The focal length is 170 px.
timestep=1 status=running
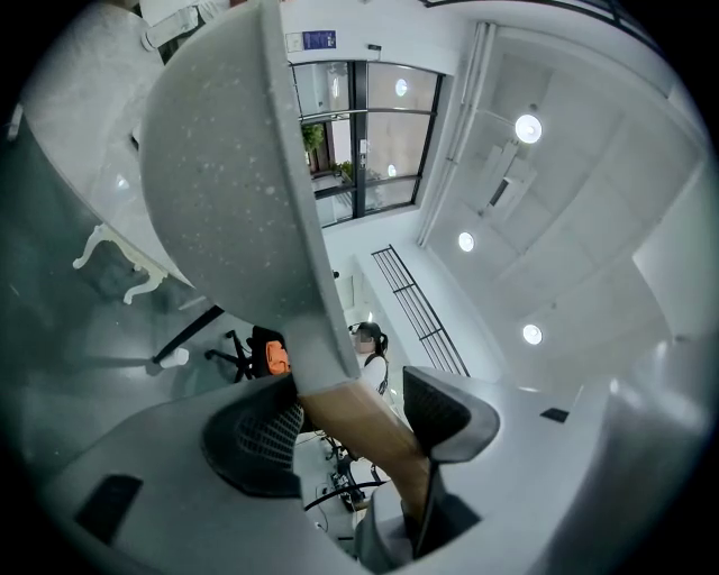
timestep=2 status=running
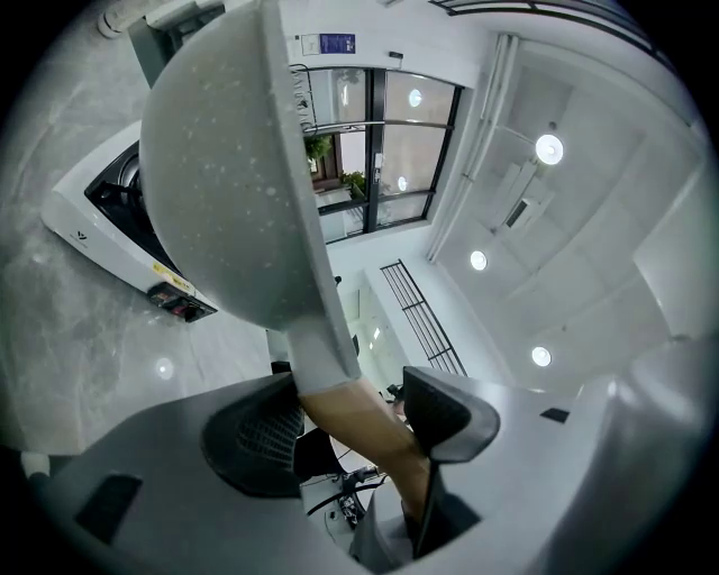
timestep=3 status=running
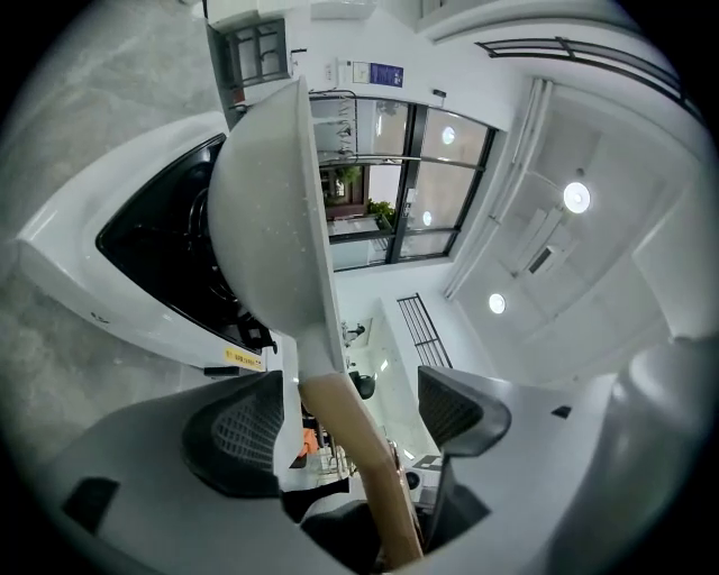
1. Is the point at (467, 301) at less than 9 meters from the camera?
yep
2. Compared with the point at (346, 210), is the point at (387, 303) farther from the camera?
yep
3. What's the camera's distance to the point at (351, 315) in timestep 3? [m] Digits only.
5.33
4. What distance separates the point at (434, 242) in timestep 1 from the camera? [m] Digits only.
5.15
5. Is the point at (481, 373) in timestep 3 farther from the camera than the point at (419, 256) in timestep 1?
nope
